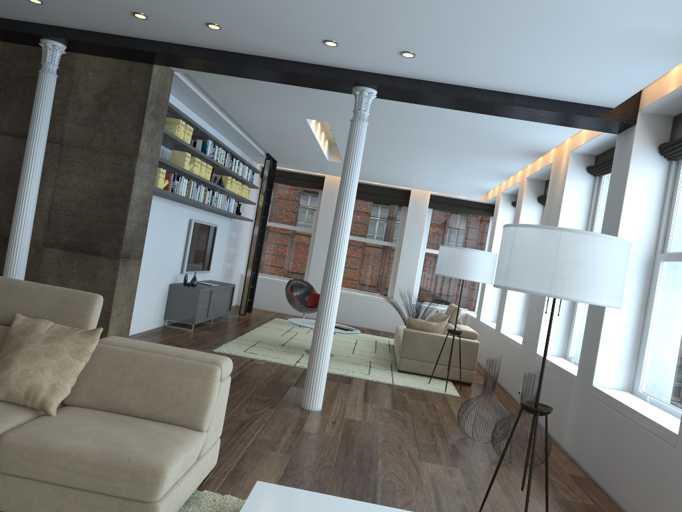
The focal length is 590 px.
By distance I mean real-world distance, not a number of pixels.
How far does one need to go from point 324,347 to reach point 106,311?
7.14 ft

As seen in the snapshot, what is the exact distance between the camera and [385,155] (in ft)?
29.2

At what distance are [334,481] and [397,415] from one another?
6.52 feet

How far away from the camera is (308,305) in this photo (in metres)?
10.9

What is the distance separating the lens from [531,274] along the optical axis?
314cm

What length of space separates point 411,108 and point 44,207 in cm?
376

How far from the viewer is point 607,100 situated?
4791 mm

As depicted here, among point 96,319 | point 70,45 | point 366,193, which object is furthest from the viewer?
point 366,193

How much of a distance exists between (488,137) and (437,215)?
5923mm

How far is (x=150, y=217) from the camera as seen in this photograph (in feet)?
23.7

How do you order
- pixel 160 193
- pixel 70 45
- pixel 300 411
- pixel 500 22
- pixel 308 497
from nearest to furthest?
pixel 308 497
pixel 500 22
pixel 300 411
pixel 70 45
pixel 160 193

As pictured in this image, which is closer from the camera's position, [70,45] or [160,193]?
[70,45]

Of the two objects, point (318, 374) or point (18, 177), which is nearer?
point (318, 374)

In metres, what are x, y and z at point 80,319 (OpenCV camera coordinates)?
(-1.44, 0.35, 3.27)

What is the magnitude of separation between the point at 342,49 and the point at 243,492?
3296mm

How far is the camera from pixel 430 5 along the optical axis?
11.9 feet

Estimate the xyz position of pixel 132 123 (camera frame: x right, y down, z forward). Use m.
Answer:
(-2.01, -1.27, 5.69)

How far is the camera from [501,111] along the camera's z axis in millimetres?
5230

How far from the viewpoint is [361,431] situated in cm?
486

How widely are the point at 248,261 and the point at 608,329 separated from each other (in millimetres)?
7273

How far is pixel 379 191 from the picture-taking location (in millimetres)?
12548

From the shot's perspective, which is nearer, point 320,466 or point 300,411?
point 320,466

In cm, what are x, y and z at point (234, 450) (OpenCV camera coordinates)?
(-71, 129, 392)
